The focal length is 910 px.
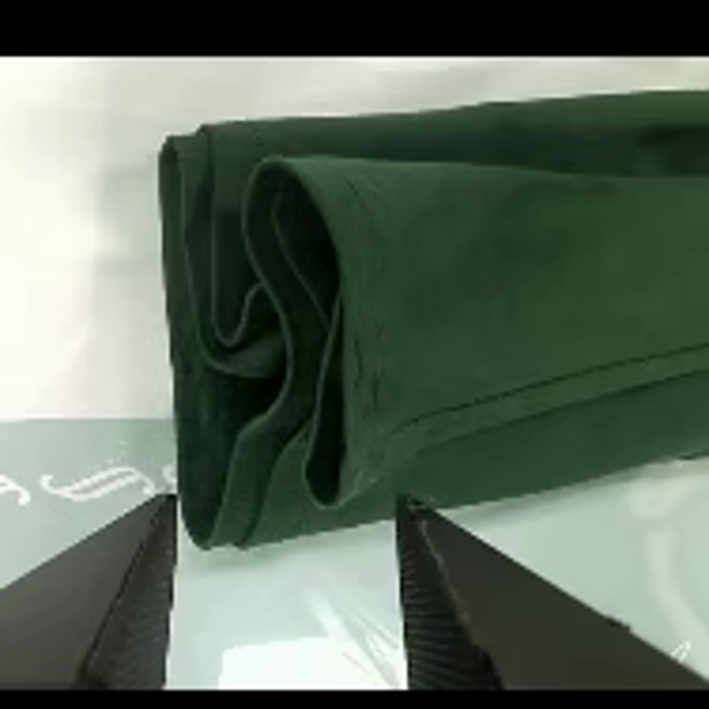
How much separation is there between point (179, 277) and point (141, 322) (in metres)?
0.03

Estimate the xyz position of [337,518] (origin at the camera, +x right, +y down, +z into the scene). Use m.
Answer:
(-0.005, 0.046, 0.251)

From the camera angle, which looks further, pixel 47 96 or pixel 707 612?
pixel 707 612

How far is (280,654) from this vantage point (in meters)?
0.29

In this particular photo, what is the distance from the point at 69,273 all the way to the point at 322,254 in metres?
0.07

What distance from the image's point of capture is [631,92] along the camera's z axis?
296mm

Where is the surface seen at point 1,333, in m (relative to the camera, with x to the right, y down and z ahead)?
(-0.088, -0.005, 0.223)

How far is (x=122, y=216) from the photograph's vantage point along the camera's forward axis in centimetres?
23.1

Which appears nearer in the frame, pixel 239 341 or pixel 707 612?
pixel 239 341

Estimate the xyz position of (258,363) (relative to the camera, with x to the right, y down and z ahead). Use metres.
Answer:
(-0.023, 0.002, 0.218)

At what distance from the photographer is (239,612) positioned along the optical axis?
277 millimetres

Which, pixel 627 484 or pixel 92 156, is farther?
pixel 627 484

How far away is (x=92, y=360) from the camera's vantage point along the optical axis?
0.23 meters

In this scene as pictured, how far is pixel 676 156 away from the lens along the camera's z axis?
0.954 ft

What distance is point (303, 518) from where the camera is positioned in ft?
0.79

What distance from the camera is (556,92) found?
297 mm

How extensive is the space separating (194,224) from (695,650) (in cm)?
31.6

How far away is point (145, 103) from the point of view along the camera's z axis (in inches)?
8.98

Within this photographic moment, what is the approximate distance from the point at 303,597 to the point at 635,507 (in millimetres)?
149

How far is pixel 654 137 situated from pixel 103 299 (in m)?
0.17

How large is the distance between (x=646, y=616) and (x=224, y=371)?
0.25 meters
